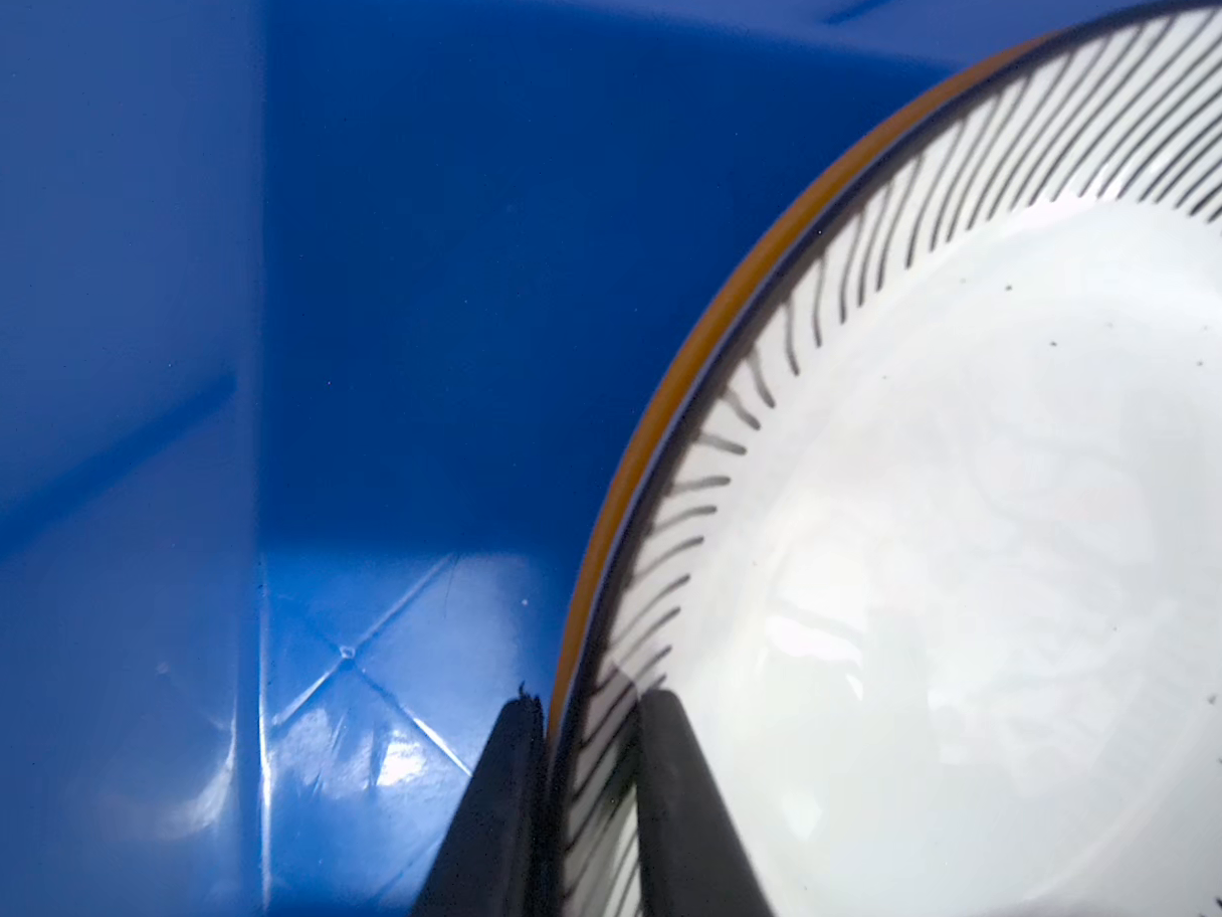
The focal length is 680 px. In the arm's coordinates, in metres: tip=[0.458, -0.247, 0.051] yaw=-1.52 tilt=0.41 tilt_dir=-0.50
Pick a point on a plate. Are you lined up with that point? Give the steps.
Plate: pixel (1065, 548)
Going straight down, the gripper lands at: (577, 750)
Offset right in the picture ~ 0.100 m
Offset up in the picture ~ 0.013 m
Picture right, in the arm's axes = (cos(yaw), sin(yaw)) = (cos(-1.52), sin(-1.52)) = (0.051, -0.999)
Picture up, in the arm's axes = (-sin(yaw), cos(yaw)) = (0.999, 0.051)
Move = offset right * picture right + offset up * picture up = 0.100 * (0.051, -0.999) + 0.013 * (0.999, 0.051) = (0.018, -0.099) m
Target = tip + move = (0.458, -0.247) + (0.018, -0.099) = (0.476, -0.346) m
Length of the move = sqrt(0.018**2 + (-0.099)**2) = 0.101 m
Lined up (within 0.02 m)? 0.101 >= 0.02, so no
